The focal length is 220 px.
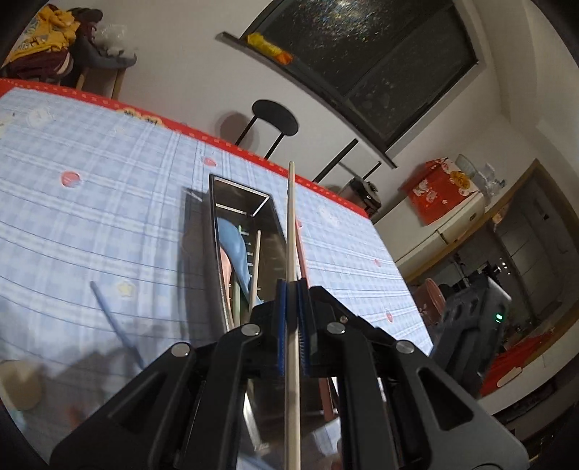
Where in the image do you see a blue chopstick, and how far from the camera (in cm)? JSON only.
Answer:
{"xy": [112, 322], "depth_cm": 12.1}

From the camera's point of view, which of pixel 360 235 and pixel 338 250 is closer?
pixel 338 250

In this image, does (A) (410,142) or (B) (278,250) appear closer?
(B) (278,250)

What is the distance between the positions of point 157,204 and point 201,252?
0.078 metres

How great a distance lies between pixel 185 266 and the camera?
20.3cm

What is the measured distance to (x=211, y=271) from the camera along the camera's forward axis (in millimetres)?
194

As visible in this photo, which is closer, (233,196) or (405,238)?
(233,196)

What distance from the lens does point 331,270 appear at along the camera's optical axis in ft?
1.217

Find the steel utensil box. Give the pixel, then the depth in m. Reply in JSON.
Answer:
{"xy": [268, 209], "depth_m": 0.302}

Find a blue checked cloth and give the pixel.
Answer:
(91, 202)

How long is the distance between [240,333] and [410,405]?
63 millimetres

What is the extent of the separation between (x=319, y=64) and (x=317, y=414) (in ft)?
4.649

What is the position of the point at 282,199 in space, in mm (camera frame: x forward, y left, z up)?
(418, 13, 62)

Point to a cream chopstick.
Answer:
[291,224]

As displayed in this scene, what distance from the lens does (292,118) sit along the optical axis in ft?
3.043

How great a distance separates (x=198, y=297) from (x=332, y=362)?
6.41 inches

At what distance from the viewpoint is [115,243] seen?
162 mm

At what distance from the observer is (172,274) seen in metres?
0.188

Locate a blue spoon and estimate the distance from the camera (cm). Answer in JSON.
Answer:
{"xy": [235, 246], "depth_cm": 23.0}

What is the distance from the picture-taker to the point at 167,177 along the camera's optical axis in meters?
0.258

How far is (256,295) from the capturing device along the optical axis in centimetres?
22.5

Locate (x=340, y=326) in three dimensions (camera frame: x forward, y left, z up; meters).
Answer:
(0.077, -0.019, -0.035)

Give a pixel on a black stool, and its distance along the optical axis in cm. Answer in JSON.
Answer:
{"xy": [275, 121], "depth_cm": 93.8}
